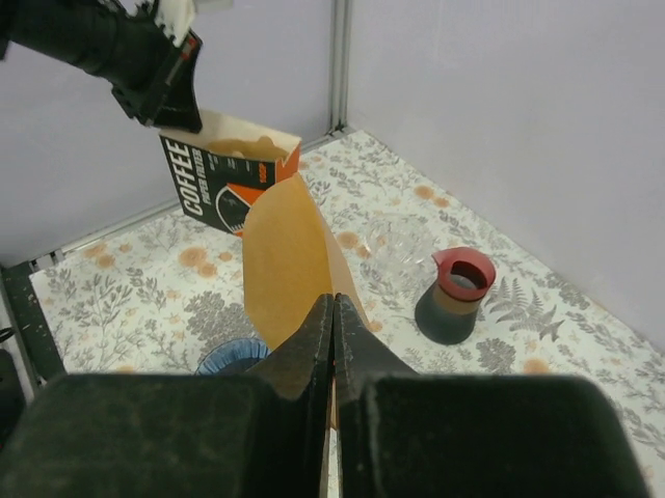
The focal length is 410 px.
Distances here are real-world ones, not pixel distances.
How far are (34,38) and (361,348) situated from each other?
1.175 feet

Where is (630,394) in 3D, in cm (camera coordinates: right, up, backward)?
(40.8, -19.7, -55.9)

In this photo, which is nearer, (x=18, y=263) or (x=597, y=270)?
(x=597, y=270)

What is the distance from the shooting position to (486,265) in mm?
538

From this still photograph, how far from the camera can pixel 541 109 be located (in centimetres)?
58.0

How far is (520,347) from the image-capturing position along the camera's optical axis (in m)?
0.60

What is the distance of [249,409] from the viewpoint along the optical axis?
32mm

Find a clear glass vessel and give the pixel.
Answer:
(400,247)

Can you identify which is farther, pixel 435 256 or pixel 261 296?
pixel 435 256

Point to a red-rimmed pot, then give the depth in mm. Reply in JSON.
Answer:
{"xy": [457, 297], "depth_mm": 517}

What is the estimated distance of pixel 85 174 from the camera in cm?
68.9

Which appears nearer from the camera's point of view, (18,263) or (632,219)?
(632,219)

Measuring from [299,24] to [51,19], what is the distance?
1.790ft

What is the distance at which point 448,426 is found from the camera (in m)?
0.03

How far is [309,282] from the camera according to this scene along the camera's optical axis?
15.7cm

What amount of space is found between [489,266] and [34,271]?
28.17 inches

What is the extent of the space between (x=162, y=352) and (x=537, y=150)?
628 millimetres

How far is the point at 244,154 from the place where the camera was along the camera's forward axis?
46.2 centimetres

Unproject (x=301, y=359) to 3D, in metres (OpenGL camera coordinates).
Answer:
(-0.007, -0.022, -0.086)
